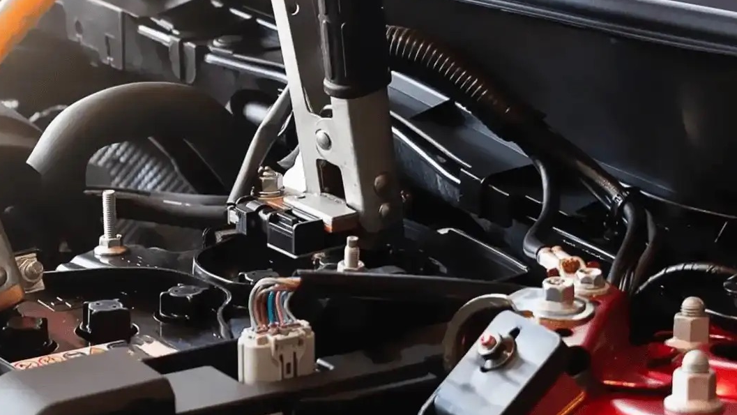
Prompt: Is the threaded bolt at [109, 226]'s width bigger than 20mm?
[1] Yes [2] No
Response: [2] No

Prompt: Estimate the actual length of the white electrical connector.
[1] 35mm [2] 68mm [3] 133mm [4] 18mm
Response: [1] 35mm

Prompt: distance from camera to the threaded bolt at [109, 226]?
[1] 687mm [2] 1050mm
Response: [2] 1050mm

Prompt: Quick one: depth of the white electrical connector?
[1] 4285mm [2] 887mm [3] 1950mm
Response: [2] 887mm

